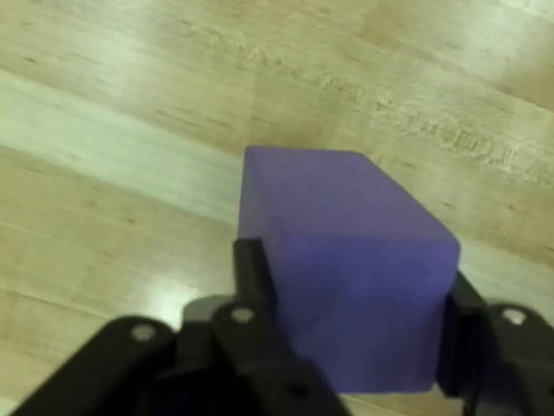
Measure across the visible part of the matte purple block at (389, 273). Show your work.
True span ~ 3.9 cm
Opposite edges: (271, 268), (455, 277)
Span in pixels = sqrt((455 - 271)**2 + (277 - 268)**2) = 184 px
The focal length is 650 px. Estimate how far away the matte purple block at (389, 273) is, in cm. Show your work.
Depth = focal length * true span / span in pixels = 650 * 3.9 / 184 = 13.8 cm
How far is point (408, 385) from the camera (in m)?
0.144
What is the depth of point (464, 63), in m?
0.221
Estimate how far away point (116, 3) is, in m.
0.219
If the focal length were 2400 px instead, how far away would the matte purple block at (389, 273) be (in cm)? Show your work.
Depth = focal length * true span / span in pixels = 2400 * 3.9 / 184 = 50.9 cm
